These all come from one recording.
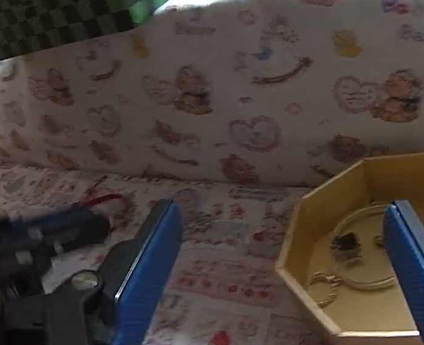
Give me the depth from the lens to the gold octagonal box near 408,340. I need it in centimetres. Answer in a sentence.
The distance from the camera to the gold octagonal box near 408,340 comes out to 12.5 cm.

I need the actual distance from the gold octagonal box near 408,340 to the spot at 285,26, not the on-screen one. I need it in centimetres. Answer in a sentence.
The actual distance between the gold octagonal box near 408,340 and the spot at 285,26 is close to 16.8 cm.

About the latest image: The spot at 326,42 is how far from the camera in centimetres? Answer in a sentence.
As far as I can tell, the spot at 326,42 is 18.7 cm from the camera.

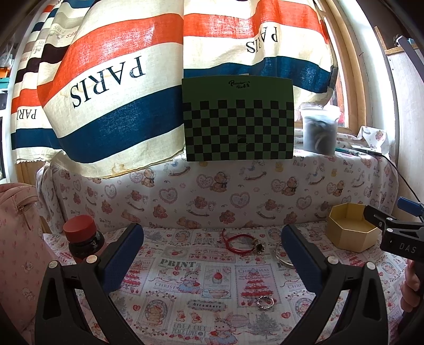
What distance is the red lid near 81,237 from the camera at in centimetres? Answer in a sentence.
Measured from the camera, the red lid near 81,237 is 13.2 cm away.

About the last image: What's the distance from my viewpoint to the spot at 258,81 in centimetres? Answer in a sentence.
As far as I can tell, the spot at 258,81 is 20.5 cm from the camera.

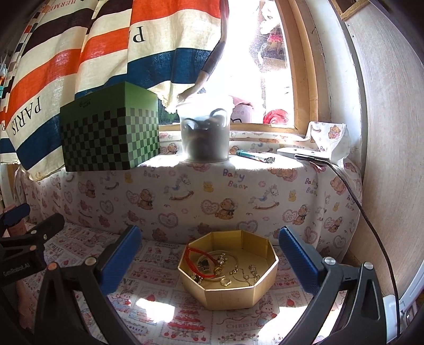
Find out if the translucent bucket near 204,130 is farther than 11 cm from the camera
Yep

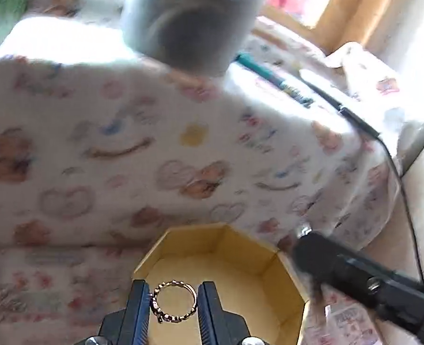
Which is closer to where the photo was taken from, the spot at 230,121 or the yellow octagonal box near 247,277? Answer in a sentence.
When the spot at 230,121 and the yellow octagonal box near 247,277 are compared by distance to the camera, the closer is the spot at 230,121.

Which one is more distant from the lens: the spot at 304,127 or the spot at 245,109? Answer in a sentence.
Of the spot at 304,127 and the spot at 245,109, the one sitting further away is the spot at 304,127.

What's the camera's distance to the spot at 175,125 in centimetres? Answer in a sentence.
The distance between the lens and the spot at 175,125 is 16.2 cm.

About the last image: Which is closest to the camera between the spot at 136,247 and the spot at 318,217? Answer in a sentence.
Of the spot at 136,247 and the spot at 318,217, the lower depth value goes to the spot at 136,247.

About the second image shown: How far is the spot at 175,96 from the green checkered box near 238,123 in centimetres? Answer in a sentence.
The real-world distance between the spot at 175,96 and the green checkered box near 238,123 is approximately 10.3 cm.

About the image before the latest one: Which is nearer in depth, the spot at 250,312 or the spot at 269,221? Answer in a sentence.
Of the spot at 269,221 and the spot at 250,312, the one nearer the lens is the spot at 250,312.

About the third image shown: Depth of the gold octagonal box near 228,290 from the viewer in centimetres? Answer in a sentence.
The distance from the camera to the gold octagonal box near 228,290 is 13.1 cm.

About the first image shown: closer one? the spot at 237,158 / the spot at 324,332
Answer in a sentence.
In the comparison between the spot at 237,158 and the spot at 324,332, the closer to the camera is the spot at 324,332.

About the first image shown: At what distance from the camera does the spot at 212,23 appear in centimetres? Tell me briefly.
The depth of the spot at 212,23 is 20.5 cm.

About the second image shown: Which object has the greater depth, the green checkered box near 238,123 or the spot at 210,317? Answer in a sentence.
Of the green checkered box near 238,123 and the spot at 210,317, the one farther from the camera is the green checkered box near 238,123.

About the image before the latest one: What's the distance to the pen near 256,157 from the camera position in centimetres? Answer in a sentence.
From where the picture was taken, the pen near 256,157 is about 25.6 cm away.

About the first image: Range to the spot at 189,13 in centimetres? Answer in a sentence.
The camera is separated from the spot at 189,13 by 20.7 cm.

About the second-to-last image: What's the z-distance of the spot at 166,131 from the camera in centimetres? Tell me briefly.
The spot at 166,131 sits 37.4 cm from the camera.

